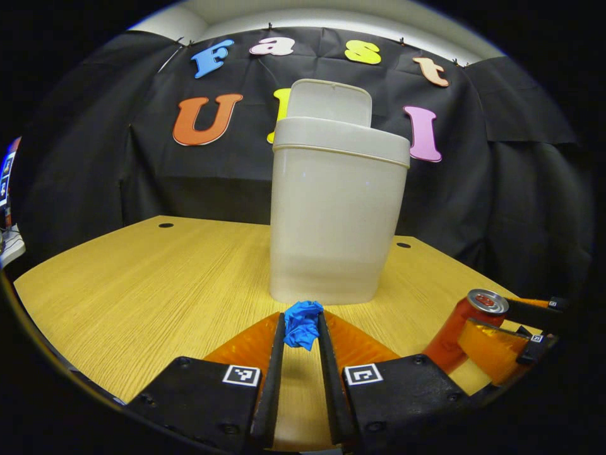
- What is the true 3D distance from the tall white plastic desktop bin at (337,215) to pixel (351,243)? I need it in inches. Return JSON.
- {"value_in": 1.9}
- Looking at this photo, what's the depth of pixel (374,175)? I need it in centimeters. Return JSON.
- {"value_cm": 23.3}
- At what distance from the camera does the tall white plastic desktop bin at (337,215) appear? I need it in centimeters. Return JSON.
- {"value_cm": 24.6}
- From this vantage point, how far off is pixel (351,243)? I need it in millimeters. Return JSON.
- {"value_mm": 259}
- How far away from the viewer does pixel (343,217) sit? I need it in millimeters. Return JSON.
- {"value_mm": 247}
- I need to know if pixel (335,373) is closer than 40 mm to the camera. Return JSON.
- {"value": false}
